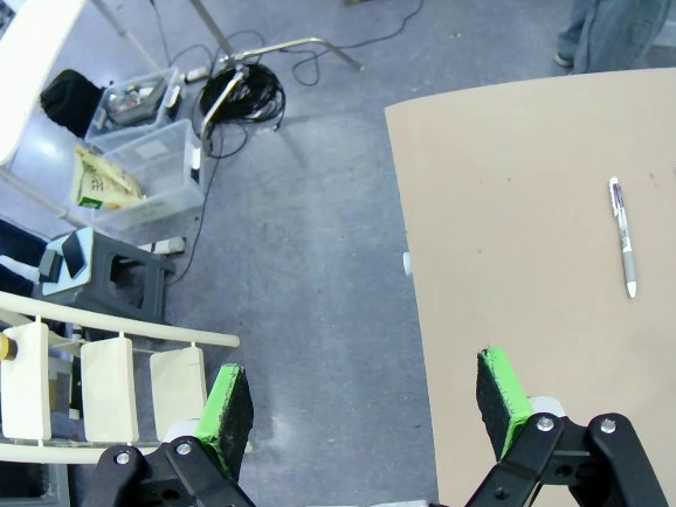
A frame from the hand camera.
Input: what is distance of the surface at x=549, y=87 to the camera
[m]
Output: Roughly 0.487 metres.
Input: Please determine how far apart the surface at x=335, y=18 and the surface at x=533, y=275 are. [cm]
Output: About 192.6 centimetres apart.
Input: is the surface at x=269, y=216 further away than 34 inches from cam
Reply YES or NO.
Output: YES.
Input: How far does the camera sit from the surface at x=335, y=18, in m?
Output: The surface at x=335, y=18 sits about 1.905 metres away.
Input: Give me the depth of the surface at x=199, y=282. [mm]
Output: Around 1600 millimetres.
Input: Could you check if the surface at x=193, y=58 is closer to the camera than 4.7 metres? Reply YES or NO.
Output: YES.
